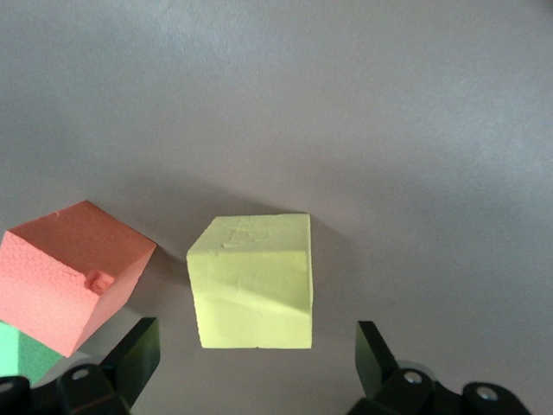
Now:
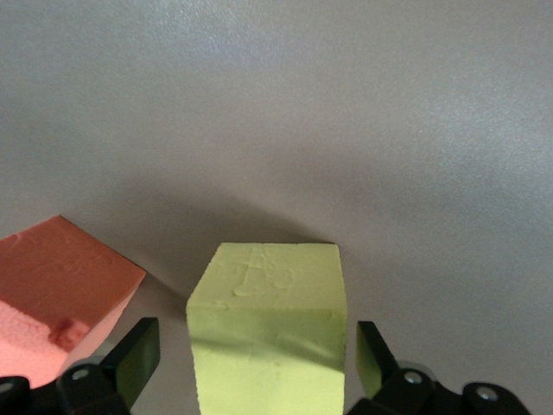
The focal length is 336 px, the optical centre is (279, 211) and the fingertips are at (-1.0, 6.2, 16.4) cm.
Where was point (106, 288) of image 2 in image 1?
[126, 253]
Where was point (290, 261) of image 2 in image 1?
[269, 225]
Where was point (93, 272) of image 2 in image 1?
[115, 242]
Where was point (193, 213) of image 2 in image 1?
[193, 195]
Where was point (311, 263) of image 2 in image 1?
[285, 225]
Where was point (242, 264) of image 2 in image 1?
[231, 228]
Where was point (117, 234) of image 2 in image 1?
[133, 214]
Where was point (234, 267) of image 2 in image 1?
[225, 231]
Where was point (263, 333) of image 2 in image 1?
[244, 272]
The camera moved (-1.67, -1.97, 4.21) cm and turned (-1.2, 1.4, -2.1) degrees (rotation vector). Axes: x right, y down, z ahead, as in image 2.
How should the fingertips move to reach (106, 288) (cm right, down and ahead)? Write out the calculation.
Match in image 1: (126, 253)
Lens distortion: small
Corrected for the turn = (126, 253) rotated by (1.2, -1.4, 2.1) degrees = (115, 240)
Disparity in y = 240 - 288 = -48 px
Pixels from centre = 240 - 211 = 29 px
Depth = (focal length * move down - pixels from centre * move ahead) / disparity = (336 * (-1.97) - 29 * 4.21) / (-48) = (-661.92 - 122.09) / (-48) = -784.01 / (-48) = 16.3 cm
Right of the camera = (x - centre x) * depth / focal length = (106 - 279) * 16.3 / 336 = -8.4 cm
Down from the camera = (y - centre y) * depth / focal length = (288 - 211) * 16.3 / 336 = 3.7 cm
From the fingertips = (right, down, depth) - fingertips = (-8.4, 3.7, 16.3) - (-1.0, 6.2, 16.4) = (-7.4, -2.5, -0.1) cm
Between the fingers? no
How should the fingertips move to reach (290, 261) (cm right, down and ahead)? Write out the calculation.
Match in image 1: (269, 225)
Lens distortion: small
Corrected for the turn = (269, 225) rotated by (1.2, -1.4, 2.1) degrees = (260, 217)
Disparity in y = 217 - 261 = -44 px
Pixels from centre = 217 - 211 = 6 px
Depth = (focal length * move down - pixels from centre * move ahead) / disparity = (336 * (-1.97) - 6 * 4.21) / (-44) = (-661.92 - 25.26) / (-44) = -687.18 / (-44) = 15.6 cm
Right of the camera = (x - centre x) * depth / focal length = (290 - 279) * 15.6 / 336 = 0.5 cm
Down from the camera = (y - centre y) * depth / focal length = (261 - 211) * 15.6 / 336 = 2.3 cm
From the fingertips = (right, down, depth) - fingertips = (0.5, 2.3, 15.6) - (-1.0, 6.2, 16.4) = (1.5, -3.9, -0.8) cm
Between the fingers? no
